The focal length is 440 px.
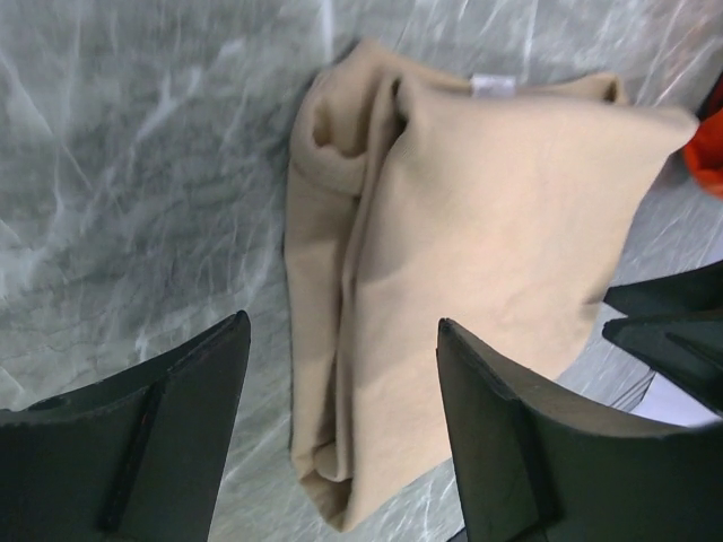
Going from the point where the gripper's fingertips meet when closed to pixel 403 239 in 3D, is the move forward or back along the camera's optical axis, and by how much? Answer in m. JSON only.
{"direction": "forward", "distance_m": 0.020}

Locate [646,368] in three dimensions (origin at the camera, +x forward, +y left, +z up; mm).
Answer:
(704, -461, -153)

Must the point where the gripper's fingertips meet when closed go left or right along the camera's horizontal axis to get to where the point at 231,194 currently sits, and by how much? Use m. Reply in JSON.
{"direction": "left", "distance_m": 0.038}

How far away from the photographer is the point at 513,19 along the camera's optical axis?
189 mm

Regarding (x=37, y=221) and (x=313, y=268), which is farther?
(x=313, y=268)

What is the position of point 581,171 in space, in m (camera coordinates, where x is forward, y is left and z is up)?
(0.219, -0.110, 0.051)

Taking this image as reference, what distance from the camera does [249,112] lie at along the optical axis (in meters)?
0.140

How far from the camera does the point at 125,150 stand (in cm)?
12.4

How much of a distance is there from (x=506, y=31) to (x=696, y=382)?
0.236 meters

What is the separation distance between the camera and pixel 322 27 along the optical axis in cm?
14.1

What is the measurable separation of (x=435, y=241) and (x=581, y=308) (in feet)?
0.594

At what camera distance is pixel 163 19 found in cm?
11.5

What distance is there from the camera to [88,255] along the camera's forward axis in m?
0.131

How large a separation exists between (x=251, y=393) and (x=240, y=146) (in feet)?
0.360

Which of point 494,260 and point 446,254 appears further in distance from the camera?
point 494,260

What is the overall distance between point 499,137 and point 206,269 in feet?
0.390

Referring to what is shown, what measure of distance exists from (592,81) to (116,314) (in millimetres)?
256

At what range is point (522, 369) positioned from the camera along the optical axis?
0.323 feet

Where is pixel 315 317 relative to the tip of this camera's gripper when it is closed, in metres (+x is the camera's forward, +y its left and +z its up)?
(0.043, 0.013, -0.001)

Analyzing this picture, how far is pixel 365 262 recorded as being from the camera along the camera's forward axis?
16.7 cm

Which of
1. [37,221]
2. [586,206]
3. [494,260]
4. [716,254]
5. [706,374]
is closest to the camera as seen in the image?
[37,221]

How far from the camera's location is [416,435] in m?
0.215

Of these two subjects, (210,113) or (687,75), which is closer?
(210,113)

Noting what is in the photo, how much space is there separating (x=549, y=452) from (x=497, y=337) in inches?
7.65

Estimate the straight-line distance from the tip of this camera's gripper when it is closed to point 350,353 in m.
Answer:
0.036

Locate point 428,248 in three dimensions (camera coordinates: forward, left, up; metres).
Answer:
(0.179, -0.028, 0.010)

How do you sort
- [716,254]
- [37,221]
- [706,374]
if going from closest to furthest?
[37,221]
[706,374]
[716,254]
